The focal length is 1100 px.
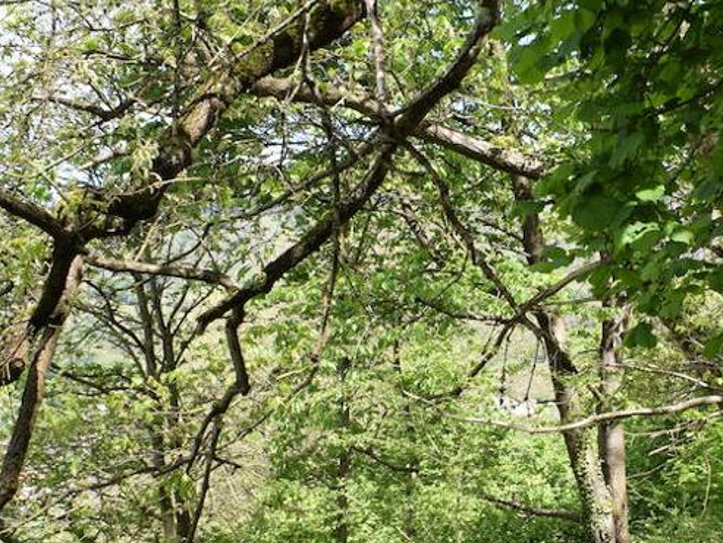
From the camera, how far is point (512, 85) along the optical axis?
24.4 ft

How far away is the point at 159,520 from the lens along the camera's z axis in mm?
7970

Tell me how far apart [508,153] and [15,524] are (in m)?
3.59

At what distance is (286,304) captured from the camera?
43.5 feet

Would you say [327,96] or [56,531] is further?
[56,531]

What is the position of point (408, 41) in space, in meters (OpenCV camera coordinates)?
(0.39, -1.72, 8.56)

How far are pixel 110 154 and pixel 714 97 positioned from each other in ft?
9.22

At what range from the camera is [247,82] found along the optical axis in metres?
5.34

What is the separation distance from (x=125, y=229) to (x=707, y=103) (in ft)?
8.01

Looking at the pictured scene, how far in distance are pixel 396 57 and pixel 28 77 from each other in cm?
408

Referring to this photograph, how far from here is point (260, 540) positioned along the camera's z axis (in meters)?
14.8

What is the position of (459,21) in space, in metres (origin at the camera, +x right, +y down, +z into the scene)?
(0.83, -2.01, 9.09)

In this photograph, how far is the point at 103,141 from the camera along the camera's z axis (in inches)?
207

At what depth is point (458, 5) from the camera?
344 inches

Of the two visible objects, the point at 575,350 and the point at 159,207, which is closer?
the point at 159,207

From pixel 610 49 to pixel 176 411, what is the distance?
307 centimetres

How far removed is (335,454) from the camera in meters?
15.8

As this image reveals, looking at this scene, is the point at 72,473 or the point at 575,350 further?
the point at 575,350

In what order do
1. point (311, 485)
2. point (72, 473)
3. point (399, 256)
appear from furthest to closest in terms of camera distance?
1. point (311, 485)
2. point (399, 256)
3. point (72, 473)

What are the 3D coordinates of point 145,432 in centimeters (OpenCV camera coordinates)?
(-153, 118, 814)

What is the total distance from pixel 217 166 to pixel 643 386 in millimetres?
6591

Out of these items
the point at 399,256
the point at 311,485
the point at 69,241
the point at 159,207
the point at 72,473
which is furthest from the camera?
the point at 311,485

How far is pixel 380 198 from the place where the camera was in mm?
6919
